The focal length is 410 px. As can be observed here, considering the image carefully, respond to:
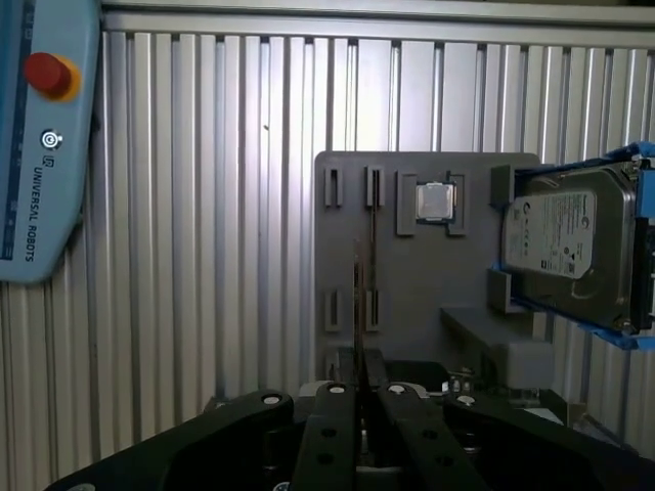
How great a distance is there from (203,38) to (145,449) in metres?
0.362

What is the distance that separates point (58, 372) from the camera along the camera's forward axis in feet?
1.240

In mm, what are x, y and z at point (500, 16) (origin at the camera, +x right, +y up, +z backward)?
(155, 210, -359)

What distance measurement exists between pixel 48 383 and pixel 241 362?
0.185m

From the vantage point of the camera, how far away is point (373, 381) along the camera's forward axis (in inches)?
5.06

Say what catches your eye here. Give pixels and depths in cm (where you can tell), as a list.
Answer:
- grey parts holder (409, 287): 37.2 cm
- ram (357, 297)
- ribbed metal table (206, 257): 37.3 cm
- small square chip (435, 201): 35.8 cm
- blue-grey teach pendant (41, 134): 32.8 cm

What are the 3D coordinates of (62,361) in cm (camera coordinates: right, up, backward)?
(-25.0, -10.5, -37.7)

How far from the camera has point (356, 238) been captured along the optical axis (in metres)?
0.366

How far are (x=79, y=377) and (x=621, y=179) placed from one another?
0.461 m

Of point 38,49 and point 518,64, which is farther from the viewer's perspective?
point 518,64

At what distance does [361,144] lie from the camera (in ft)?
1.207

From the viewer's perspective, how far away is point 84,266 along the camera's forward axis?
0.370 meters

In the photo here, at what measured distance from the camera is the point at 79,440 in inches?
15.15

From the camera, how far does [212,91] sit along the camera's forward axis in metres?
0.361

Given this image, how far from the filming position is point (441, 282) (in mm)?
372

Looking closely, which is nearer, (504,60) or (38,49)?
(38,49)

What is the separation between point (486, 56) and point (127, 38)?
0.323 meters
